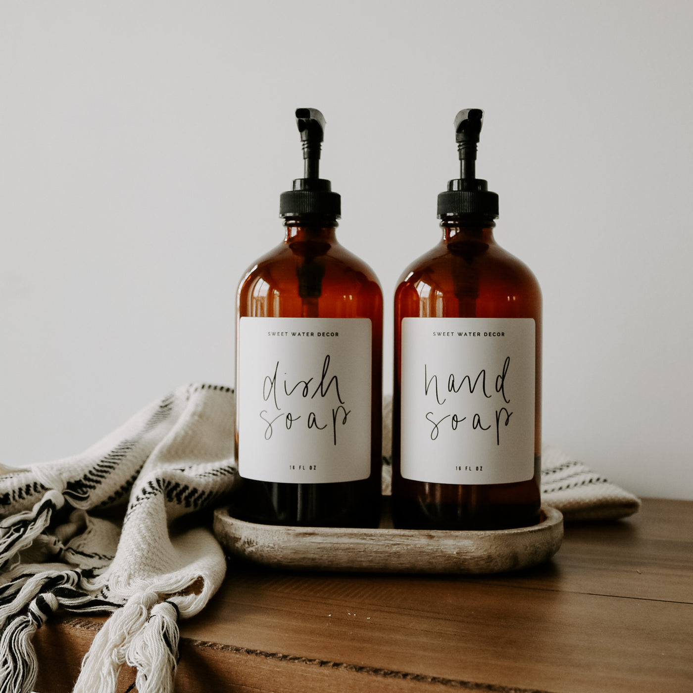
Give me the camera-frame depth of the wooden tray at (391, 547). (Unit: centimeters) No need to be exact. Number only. 53
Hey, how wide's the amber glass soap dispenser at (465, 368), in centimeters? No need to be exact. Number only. 7
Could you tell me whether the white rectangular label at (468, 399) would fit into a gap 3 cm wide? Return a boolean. false
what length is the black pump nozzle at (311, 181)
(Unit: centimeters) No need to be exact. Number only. 5
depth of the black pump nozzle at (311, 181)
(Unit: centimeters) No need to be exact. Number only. 55
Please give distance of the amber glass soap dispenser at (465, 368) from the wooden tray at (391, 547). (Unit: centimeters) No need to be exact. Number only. 10
